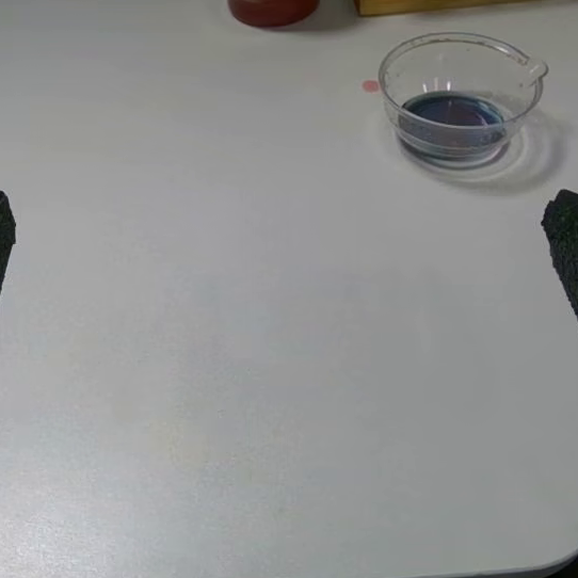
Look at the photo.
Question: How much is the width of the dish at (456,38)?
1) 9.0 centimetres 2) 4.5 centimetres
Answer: 1

